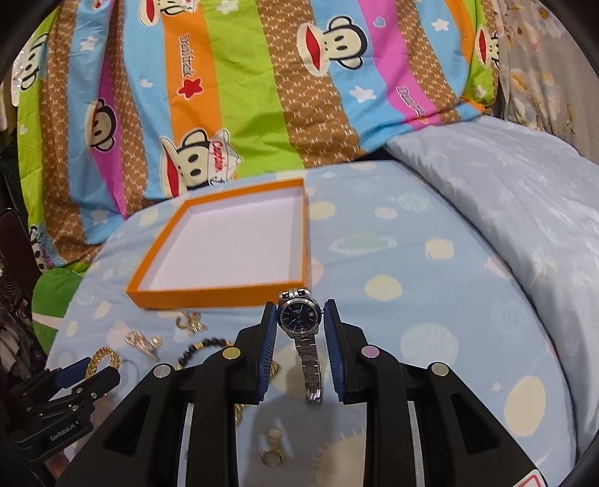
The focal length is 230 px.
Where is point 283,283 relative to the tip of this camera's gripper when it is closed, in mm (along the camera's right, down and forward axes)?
(-15, -12, 57)

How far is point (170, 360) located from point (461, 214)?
1.269 feet

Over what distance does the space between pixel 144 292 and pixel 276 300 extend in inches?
5.67

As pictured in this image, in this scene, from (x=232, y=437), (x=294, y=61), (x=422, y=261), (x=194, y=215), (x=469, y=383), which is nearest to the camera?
(x=232, y=437)

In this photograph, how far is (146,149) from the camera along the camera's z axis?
18.87 inches

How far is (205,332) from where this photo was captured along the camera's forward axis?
0.20 meters

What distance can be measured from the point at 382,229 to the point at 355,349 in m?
0.21

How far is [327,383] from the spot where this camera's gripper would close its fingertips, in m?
0.06

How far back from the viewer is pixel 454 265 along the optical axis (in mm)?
203

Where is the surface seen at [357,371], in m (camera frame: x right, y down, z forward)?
(0.018, 0.038, 0.066)

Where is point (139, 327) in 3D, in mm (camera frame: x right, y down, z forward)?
(-188, 87, 212)

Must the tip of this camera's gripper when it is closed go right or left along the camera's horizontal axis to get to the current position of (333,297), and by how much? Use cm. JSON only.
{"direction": "right", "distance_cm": 2.8}

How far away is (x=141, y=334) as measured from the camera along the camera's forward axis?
0.663 ft

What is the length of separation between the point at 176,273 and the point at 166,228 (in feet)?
0.27

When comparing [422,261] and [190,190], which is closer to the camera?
[422,261]

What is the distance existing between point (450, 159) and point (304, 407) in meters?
0.41

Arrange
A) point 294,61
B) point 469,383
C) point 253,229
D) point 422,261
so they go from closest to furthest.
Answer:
point 469,383 < point 422,261 < point 253,229 < point 294,61

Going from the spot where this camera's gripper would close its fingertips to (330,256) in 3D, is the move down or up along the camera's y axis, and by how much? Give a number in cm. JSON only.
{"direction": "up", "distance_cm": 3.2}

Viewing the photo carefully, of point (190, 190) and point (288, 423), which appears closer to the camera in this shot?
point (288, 423)

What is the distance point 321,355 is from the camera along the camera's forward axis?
160 millimetres

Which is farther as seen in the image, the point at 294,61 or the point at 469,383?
the point at 294,61

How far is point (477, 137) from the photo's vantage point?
0.38 metres

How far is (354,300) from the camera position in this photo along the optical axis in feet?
0.66

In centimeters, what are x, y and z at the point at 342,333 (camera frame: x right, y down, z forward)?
(1.6, 3.0, 8.2)

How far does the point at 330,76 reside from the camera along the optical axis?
461mm

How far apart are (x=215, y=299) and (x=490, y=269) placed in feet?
0.93

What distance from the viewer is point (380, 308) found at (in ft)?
0.62
